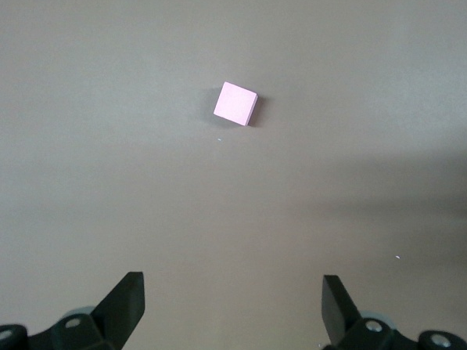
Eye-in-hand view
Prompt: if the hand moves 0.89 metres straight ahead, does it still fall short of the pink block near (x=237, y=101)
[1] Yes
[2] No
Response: [2]

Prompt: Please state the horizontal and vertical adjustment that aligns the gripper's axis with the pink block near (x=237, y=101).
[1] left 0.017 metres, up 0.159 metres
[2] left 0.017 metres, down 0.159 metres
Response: [1]

